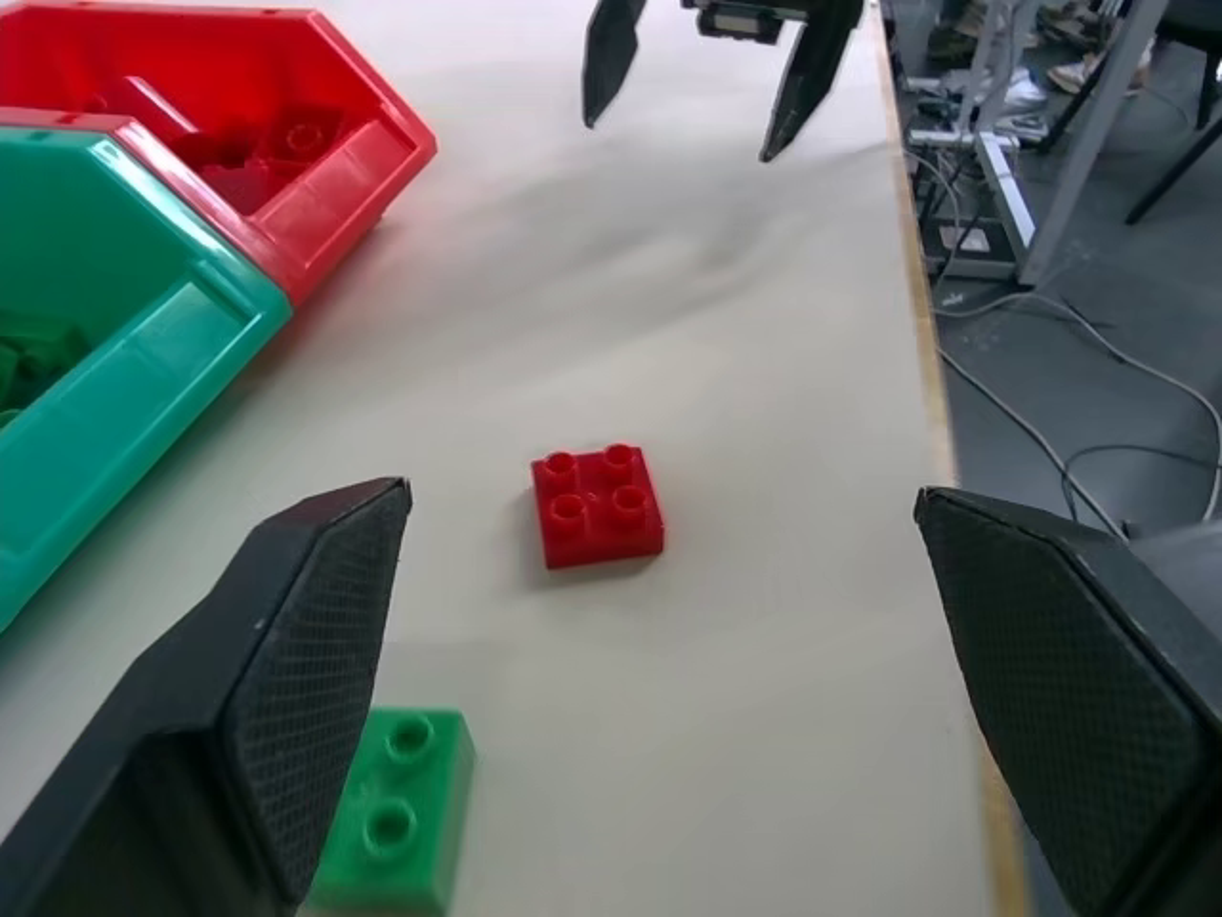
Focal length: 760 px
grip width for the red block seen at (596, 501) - 1.2 inches
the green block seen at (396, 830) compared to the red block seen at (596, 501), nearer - the green block
